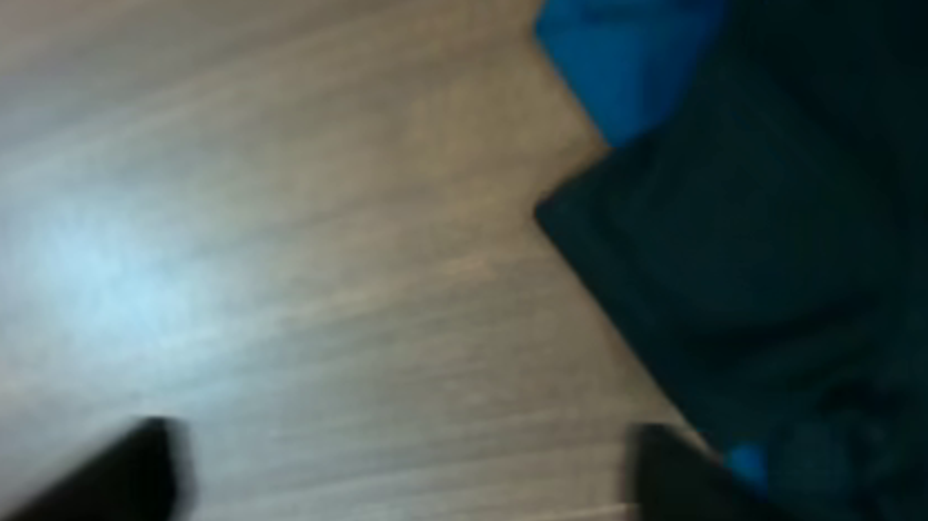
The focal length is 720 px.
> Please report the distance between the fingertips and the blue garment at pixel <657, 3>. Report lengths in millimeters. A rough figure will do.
around 291 millimetres
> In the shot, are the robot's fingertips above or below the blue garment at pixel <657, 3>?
below
